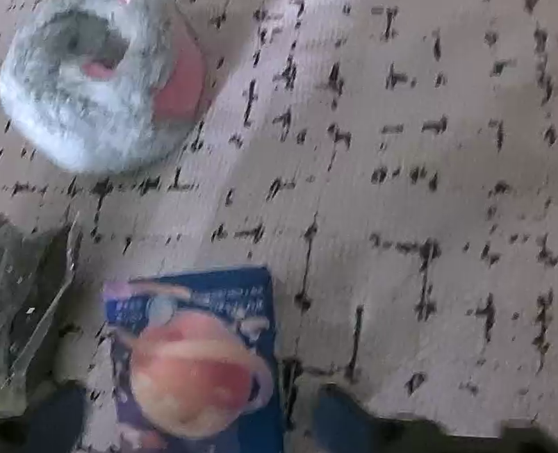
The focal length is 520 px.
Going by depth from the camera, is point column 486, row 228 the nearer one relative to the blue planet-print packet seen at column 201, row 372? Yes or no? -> no
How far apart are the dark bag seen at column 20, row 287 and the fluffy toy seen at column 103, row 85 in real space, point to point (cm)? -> Straight line: 7.9 centimetres.
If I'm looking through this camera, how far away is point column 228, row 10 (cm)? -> Roughly 22.4 centimetres.
